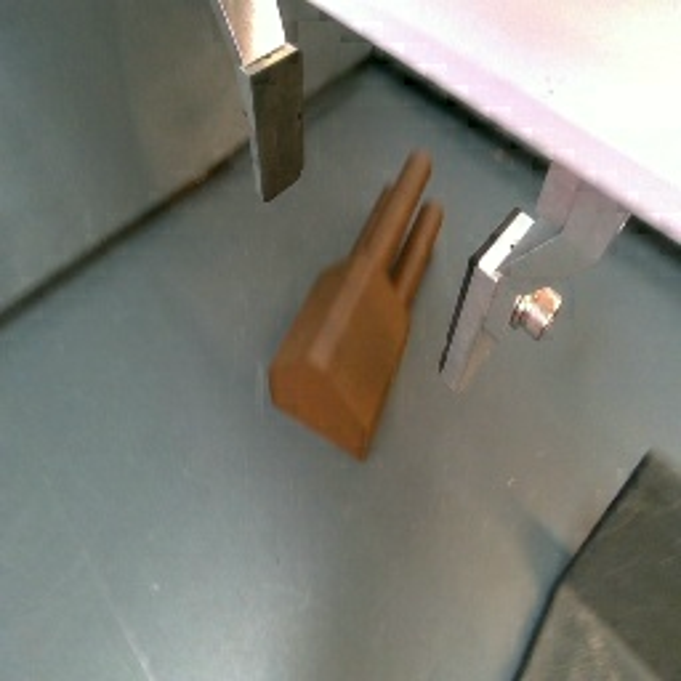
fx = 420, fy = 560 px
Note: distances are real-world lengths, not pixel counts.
Q1. What is the distance between the spot at pixel [150, 195] and the spot at pixel [387, 105], measured point to point? A rough figure will do.
A1. About 148 mm.

Q2. Depth-wise, which is further back, the spot at pixel [150, 195] or the spot at pixel [575, 464]?
A2. The spot at pixel [150, 195].

Q3. the spot at pixel [387, 105] or the spot at pixel [413, 573] nearer to camera
A3. The spot at pixel [413, 573].

Q4. Say the depth of the spot at pixel [288, 301]. A rough figure will do.
A4. About 188 mm.

Q5. Work out how far the spot at pixel [440, 642] is from the camera's viewpoint. A rough figure will do.
A5. About 129 mm.

Q6. Along the viewing direction, how far away is the spot at pixel [599, 208]? A rough figure will do.
A6. About 82 mm.

